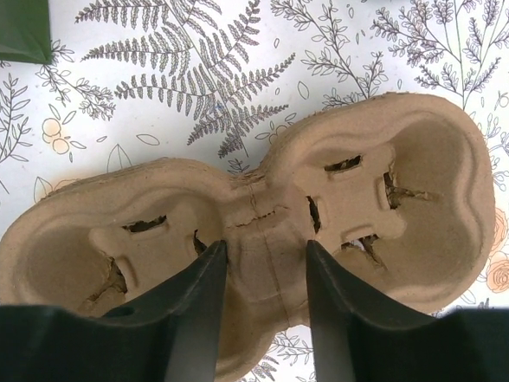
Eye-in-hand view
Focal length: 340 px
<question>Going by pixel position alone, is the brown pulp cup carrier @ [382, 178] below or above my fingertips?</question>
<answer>In the image, the brown pulp cup carrier @ [382, 178] is above the fingertips.</answer>
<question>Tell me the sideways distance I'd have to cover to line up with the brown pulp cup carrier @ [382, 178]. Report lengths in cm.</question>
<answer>The lateral offset of the brown pulp cup carrier @ [382, 178] from the gripper fingertips is 6.2 centimetres right.</answer>
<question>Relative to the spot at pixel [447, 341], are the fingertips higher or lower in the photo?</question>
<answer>The fingertips are higher in the photo.</answer>
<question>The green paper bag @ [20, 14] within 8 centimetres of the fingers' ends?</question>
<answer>no</answer>
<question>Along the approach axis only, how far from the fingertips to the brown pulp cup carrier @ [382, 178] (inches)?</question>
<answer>Only counting the approach direction, the brown pulp cup carrier @ [382, 178] is forward of the fingertip plane by 1.9 inches.</answer>
